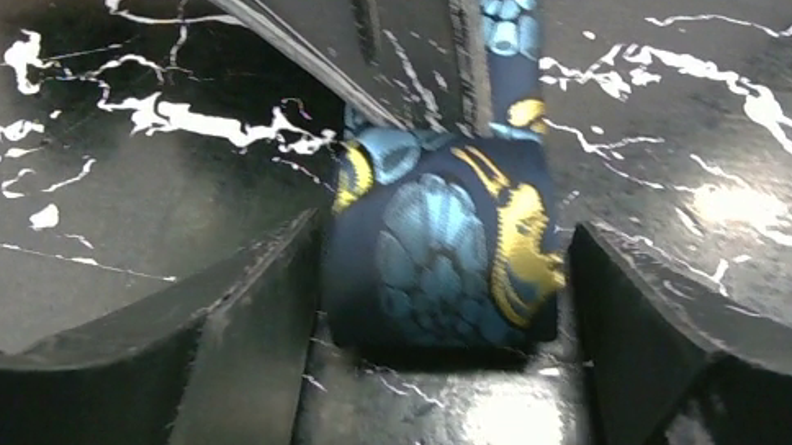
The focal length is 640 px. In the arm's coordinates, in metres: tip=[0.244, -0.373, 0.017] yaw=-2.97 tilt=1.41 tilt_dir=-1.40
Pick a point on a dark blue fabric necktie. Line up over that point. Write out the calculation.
Dark blue fabric necktie: pixel (442, 247)
Going straight down, the gripper lands at: (453, 244)
Offset right in the image ≈ -0.001 m
Offset up in the image ≈ -0.015 m
Image right, in the arm's axes = (cos(yaw), sin(yaw)) = (cos(-2.97), sin(-2.97)) = (-0.985, -0.171)
Image up, in the arm's axes = (-sin(yaw), cos(yaw)) = (0.171, -0.985)
Move = offset right × image right + offset up × image up = -0.001 × (-0.985, -0.171) + (-0.015) × (0.171, -0.985) = (-0.002, 0.015) m
New position = tip + move = (0.244, -0.373) + (-0.002, 0.015) = (0.242, -0.358) m
Distance to move = √((-0.002)² + 0.015²) = 0.015 m
Lined up before moving (within 0.02 m)? 0.015 < 0.02, so yes
